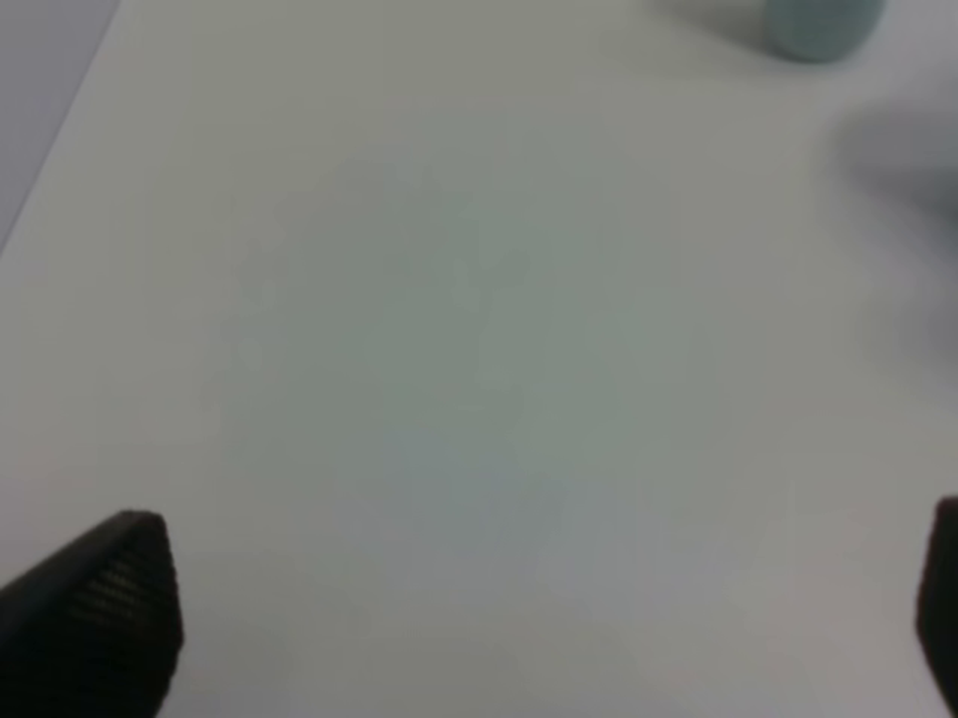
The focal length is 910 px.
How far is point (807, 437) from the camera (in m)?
0.364
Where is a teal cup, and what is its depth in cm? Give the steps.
Location: (816, 27)
Edge pixels: (762, 32), (871, 32)
Size in pixels = 871 − 762 = 109 px
Physical size ≈ 5.8 cm
Depth = focal length × physical size / size in pixels = 910 × 5.8 / 109 = 48.4 cm
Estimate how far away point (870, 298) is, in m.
0.407
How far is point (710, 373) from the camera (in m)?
0.386
